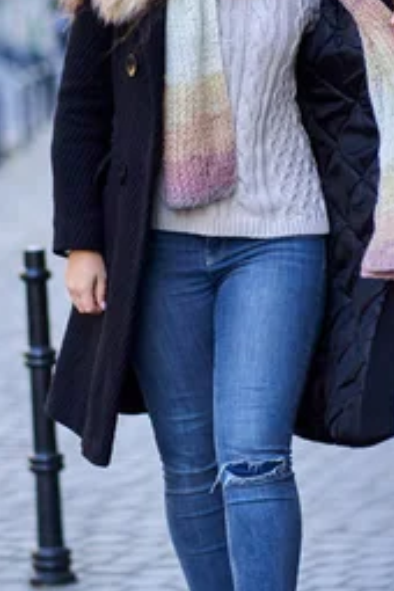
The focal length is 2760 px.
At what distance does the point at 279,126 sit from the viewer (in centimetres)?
504

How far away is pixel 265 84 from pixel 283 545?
85 centimetres

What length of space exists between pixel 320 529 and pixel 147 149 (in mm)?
3099

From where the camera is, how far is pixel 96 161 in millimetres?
5147

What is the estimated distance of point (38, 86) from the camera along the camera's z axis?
37209 millimetres

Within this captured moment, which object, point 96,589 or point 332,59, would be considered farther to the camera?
point 96,589

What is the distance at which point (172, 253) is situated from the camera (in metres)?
5.12

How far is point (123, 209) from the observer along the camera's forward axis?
5.06 m

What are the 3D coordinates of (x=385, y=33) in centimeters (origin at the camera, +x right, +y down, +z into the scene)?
(34, -48, 502)

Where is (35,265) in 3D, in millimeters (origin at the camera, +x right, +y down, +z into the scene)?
(-421, -79, 7236)

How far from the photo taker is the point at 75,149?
202 inches

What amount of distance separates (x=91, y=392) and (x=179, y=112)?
58 centimetres

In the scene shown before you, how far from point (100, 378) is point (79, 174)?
38 centimetres

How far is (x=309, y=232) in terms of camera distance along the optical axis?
199 inches

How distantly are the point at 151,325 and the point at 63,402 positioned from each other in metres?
0.27

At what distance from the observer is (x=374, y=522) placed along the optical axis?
7.99m

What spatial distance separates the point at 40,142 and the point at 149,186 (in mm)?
28242

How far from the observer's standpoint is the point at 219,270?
16.8ft

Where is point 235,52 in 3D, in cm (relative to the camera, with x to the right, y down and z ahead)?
(7, -44, 501)

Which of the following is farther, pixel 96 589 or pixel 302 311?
pixel 96 589
